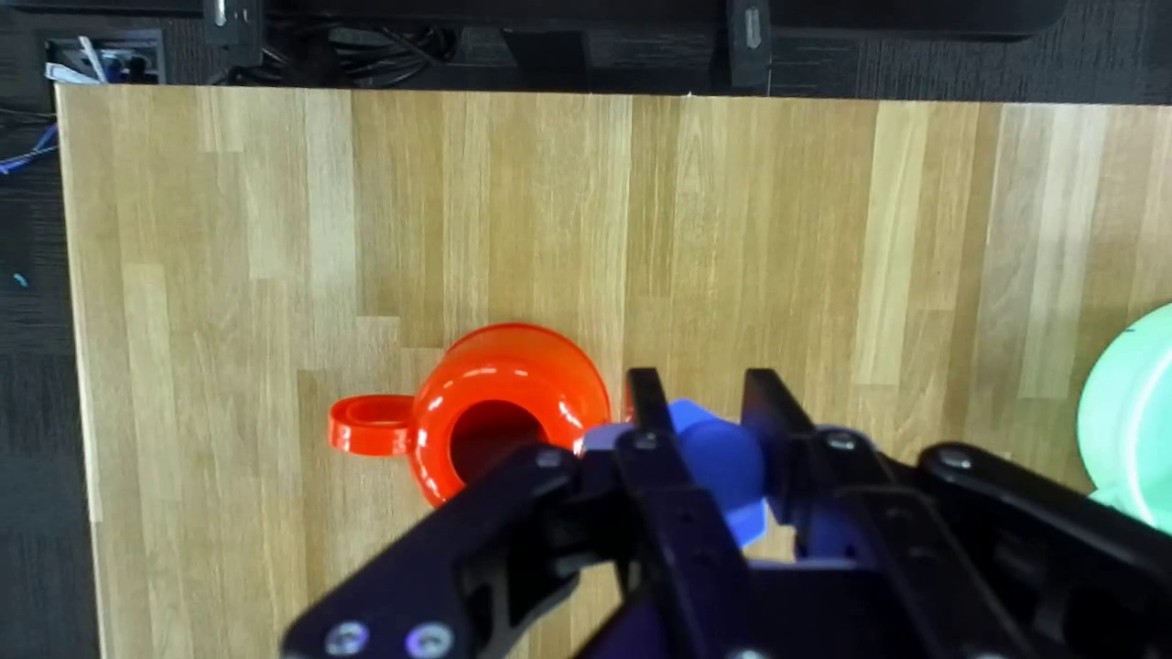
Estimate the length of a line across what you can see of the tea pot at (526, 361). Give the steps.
Physical size: about 13.2 cm
Edge pixels: (367, 456), (591, 360)
Size in pixels = sqrt((591 - 367)^2 + (456 - 360)^2) = 244 px
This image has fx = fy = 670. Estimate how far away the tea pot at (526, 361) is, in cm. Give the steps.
Depth = focal length * physical size / size in pixels = 670 * 13.2 / 244 = 36.2 cm
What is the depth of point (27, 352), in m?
1.271
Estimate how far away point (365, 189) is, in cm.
40.2
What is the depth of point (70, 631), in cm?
136.9
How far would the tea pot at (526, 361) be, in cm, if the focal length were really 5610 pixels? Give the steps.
Depth = focal length * physical size / size in pixels = 5610 * 13.2 / 244 = 303.5 cm
